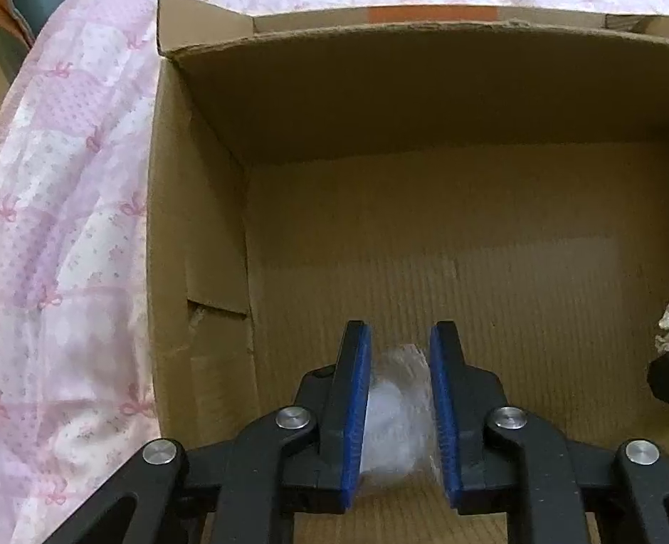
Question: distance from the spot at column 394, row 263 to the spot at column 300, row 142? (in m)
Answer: 0.076

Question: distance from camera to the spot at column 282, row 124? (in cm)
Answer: 18.6

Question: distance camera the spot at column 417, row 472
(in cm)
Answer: 18.7

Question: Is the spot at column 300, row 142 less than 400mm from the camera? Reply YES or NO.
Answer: YES.

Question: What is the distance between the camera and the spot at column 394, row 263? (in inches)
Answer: 8.6

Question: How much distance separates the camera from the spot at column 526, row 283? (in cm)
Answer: 21.0

